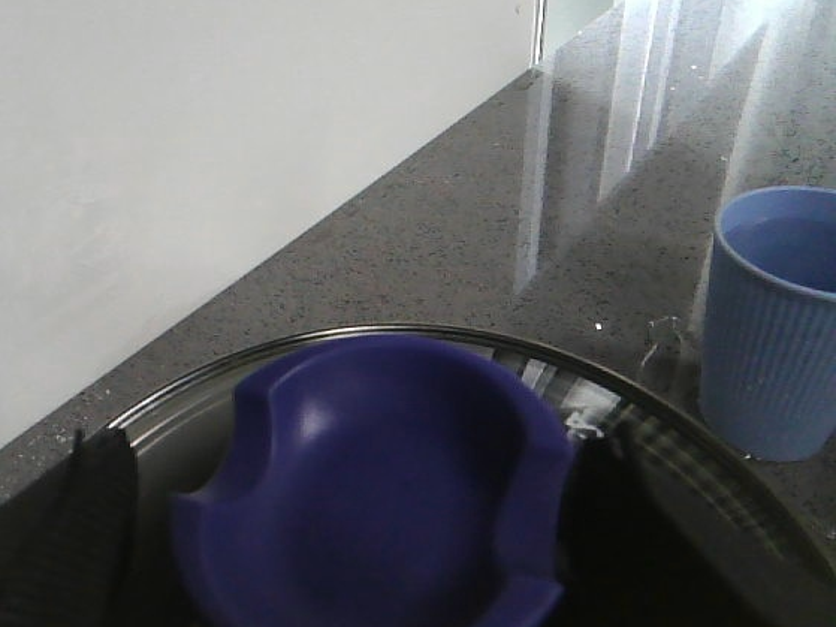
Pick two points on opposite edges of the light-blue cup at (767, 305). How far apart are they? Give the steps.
Real size ≈ 12.4 cm
Edge pixels: (767, 189), (767, 458)
Apparent size = 458 − 189 = 269 px
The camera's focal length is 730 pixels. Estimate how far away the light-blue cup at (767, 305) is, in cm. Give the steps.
Distance from the camera = focal length × real size / apparent size = 730 × 12.4 / 269 = 33.7 cm
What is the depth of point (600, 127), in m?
0.63
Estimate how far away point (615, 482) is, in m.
0.10
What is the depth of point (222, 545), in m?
0.10
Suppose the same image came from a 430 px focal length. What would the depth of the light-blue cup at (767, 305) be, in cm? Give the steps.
Distance from the camera = focal length × real size / apparent size = 430 × 12.4 / 269 = 19.8 cm
